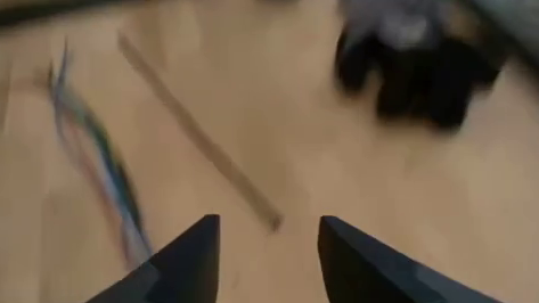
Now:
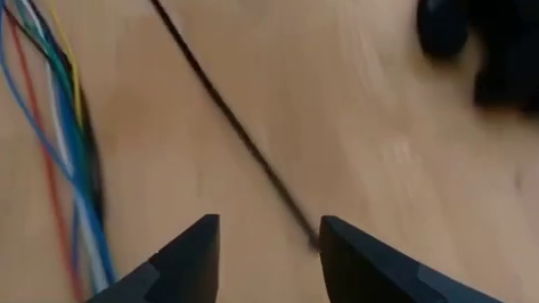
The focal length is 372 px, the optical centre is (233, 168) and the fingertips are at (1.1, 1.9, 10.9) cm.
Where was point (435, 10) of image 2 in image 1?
[347, 58]
